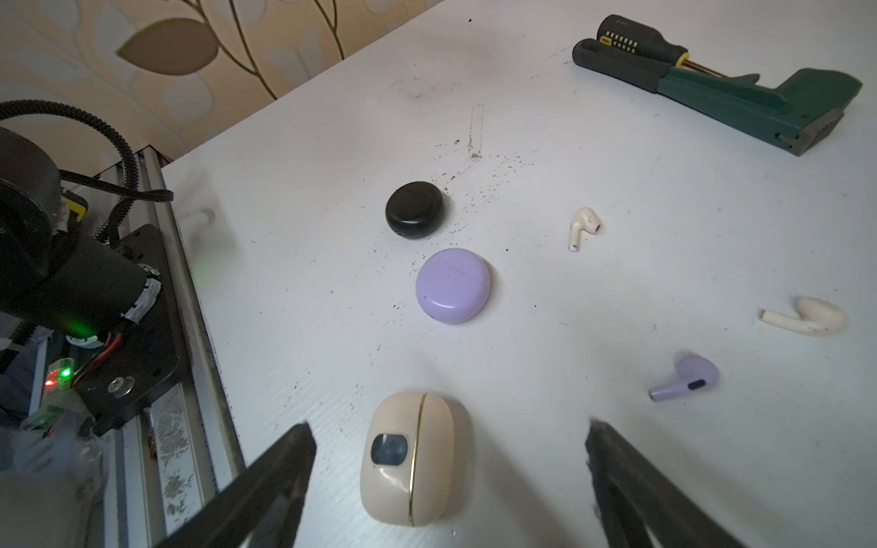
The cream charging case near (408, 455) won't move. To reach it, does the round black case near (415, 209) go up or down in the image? down
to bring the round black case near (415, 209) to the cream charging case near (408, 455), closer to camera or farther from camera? closer
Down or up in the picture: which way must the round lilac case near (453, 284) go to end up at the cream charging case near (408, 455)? down
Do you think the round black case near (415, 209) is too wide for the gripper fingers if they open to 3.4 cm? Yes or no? yes
